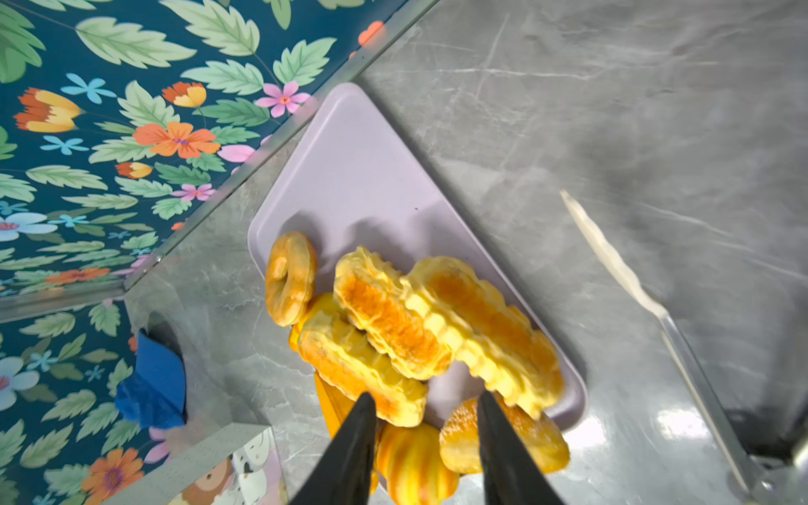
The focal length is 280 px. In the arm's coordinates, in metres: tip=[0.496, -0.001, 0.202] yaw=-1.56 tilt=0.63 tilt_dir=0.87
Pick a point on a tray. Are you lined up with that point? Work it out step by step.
Tray: at (354, 193)
Going straight down, the gripper lands at: (515, 294)
Error right in the picture ≈ -0.177 m
Error up in the picture ≈ 0.088 m
Picture right, in the arm's axes = (cos(yaw), sin(yaw)) = (cos(-1.56), sin(-1.56)) = (0.011, -1.000)
Picture up, in the arm's axes = (-sin(yaw), cos(yaw)) = (1.000, 0.011)
Move = error right * picture right + error up * picture up = -0.177 * (0.011, -1.000) + 0.088 * (1.000, 0.011) = (0.086, 0.178) m
Goal = tip + move = (0.496, -0.001) + (0.086, 0.178) = (0.582, 0.177) m
Length of the move = sqrt(0.086^2 + 0.178^2) = 0.198 m
Lined up (within 0.02 m)? 0.198 >= 0.02, so no
